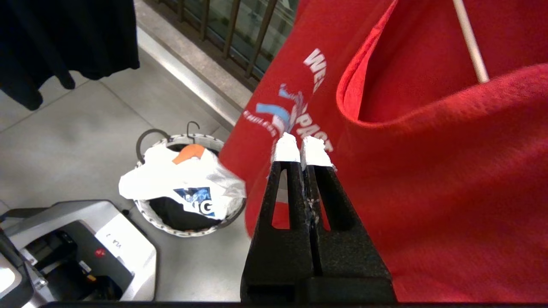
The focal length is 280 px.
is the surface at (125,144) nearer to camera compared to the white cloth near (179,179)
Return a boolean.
false
